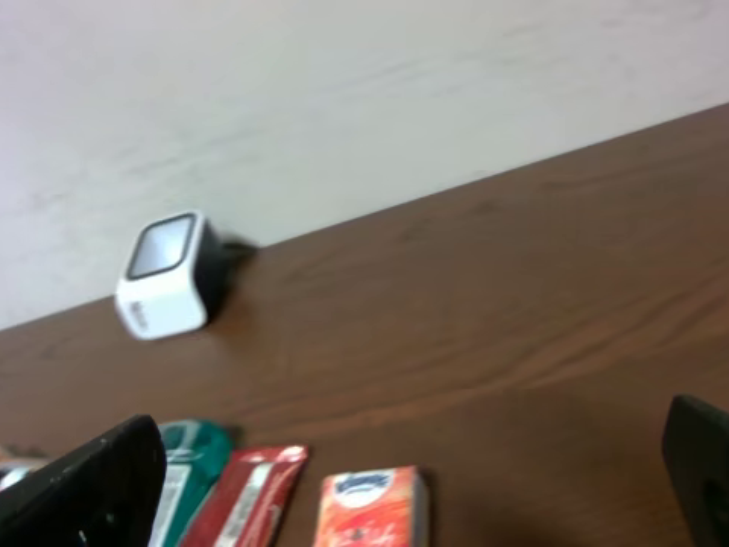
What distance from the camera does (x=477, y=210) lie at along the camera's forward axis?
526 mm

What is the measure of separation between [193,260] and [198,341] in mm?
79

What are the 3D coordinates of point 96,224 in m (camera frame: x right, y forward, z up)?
(-0.326, 0.626, 0.061)

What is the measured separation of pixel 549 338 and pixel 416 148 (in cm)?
31.0

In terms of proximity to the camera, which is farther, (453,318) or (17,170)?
(17,170)

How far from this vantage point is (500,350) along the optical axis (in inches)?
13.46

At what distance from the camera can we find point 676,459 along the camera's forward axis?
8.8cm

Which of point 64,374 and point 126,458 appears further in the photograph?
point 64,374

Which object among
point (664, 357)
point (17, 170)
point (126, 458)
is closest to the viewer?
point (126, 458)

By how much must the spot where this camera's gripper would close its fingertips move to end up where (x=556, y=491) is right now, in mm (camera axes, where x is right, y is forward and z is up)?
(91, 150, -77)

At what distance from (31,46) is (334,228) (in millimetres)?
362

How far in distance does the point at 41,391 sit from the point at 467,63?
552 mm

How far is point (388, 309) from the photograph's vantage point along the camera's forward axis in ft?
1.411

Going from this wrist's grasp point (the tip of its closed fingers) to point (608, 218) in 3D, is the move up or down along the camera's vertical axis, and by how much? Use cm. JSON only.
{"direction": "up", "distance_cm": 8.5}

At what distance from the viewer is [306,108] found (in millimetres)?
549

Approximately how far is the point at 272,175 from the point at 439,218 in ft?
0.671

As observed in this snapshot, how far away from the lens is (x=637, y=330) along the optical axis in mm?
313

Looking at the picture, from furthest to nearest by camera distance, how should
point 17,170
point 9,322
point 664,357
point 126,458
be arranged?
point 9,322 → point 17,170 → point 664,357 → point 126,458

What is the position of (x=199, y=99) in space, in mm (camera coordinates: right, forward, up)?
(-177, 546, 189)

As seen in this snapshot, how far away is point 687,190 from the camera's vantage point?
426 millimetres

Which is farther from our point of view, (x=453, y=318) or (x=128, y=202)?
(x=128, y=202)

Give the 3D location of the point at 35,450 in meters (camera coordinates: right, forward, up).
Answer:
(-0.274, 0.432, -0.148)

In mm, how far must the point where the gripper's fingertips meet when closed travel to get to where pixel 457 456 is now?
206

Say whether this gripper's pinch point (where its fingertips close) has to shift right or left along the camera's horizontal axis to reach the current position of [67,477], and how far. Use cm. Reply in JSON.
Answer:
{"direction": "left", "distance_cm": 5.0}

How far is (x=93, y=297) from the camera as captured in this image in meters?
0.683

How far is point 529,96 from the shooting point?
53.7 cm

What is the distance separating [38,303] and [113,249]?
0.145 meters
